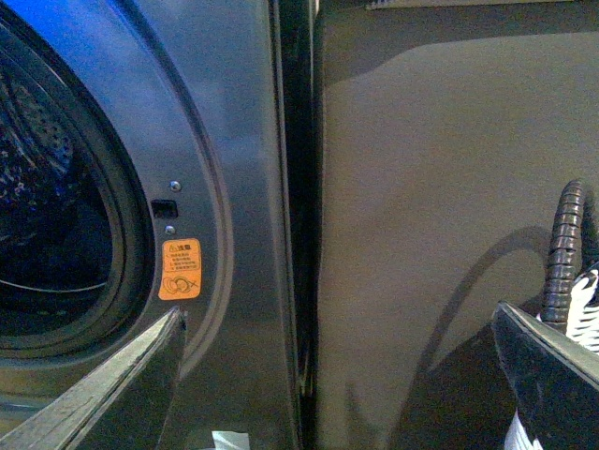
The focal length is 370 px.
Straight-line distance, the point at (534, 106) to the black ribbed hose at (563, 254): 11.5 centimeters.
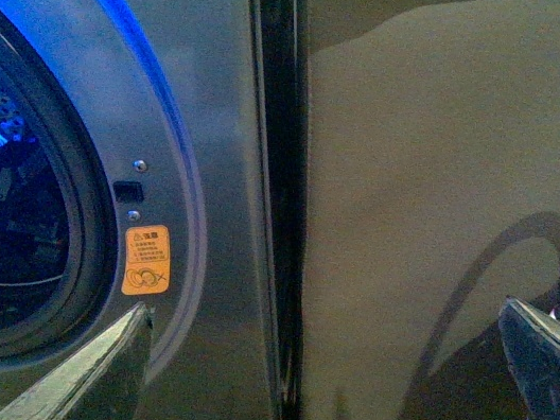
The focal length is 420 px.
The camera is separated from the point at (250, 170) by 26.5 centimeters.
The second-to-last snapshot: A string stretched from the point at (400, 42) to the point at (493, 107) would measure 7.4 centimeters.
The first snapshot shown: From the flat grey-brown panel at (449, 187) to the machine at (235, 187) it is 15.2 centimeters.
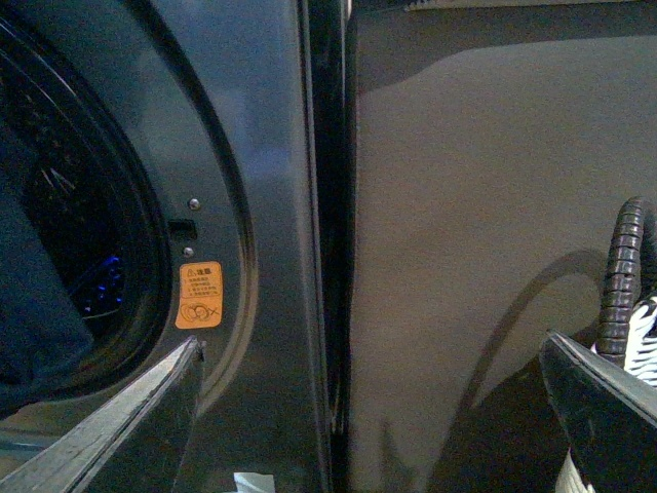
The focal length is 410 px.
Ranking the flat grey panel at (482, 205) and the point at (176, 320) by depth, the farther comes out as the point at (176, 320).
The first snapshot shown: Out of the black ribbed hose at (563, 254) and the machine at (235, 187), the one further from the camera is the machine.
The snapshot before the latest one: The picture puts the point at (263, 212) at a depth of 28.7 centimeters.
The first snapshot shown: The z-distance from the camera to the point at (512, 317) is 9.2 centimeters.
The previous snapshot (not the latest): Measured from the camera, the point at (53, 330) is 36.3 centimeters away.
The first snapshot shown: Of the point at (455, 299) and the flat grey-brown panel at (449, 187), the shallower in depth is the flat grey-brown panel at (449, 187).
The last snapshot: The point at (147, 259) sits 29.8 centimeters from the camera.
